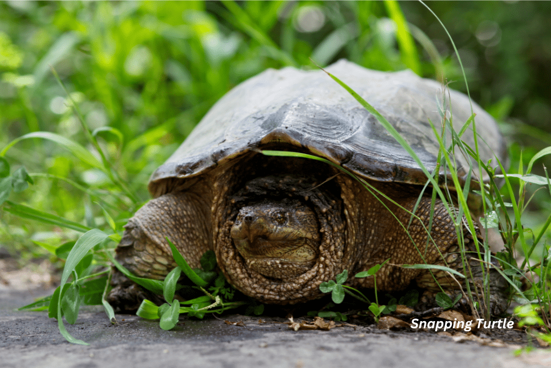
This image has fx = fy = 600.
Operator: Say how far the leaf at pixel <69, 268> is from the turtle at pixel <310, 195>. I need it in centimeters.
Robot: About 19.5 centimeters
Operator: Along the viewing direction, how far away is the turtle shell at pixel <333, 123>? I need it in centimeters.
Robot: About 50.2 centimeters
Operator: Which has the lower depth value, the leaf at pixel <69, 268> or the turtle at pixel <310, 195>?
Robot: The leaf
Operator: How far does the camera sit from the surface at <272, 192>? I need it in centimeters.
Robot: About 50.1 centimeters
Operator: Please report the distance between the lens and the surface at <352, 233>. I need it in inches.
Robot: About 19.8 inches
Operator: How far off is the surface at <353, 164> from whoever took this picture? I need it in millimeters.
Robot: About 477 millimeters
